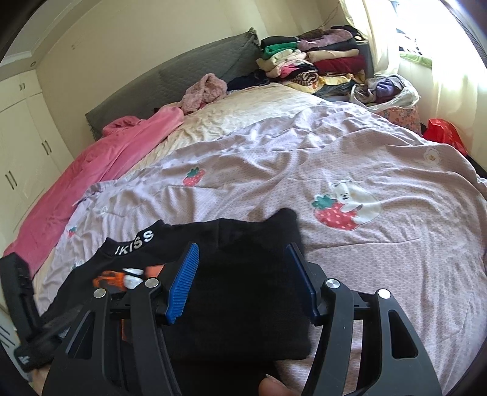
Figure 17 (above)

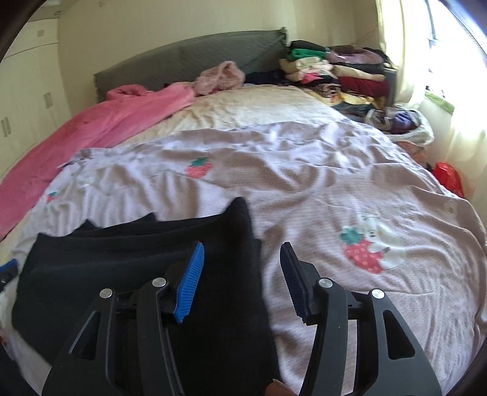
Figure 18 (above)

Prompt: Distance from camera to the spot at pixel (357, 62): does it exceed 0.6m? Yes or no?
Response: Yes.

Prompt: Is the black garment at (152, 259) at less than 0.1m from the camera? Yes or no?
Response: No.

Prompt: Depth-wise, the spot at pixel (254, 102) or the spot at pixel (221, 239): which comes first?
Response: The spot at pixel (221, 239).

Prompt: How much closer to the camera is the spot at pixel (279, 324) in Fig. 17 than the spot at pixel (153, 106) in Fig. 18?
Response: 0.627m.

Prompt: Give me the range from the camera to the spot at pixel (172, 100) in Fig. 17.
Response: 1.638m.

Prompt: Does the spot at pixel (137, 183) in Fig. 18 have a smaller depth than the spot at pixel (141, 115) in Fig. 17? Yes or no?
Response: Yes.

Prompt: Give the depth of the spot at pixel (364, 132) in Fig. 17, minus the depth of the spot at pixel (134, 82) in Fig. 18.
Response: -1.160m.

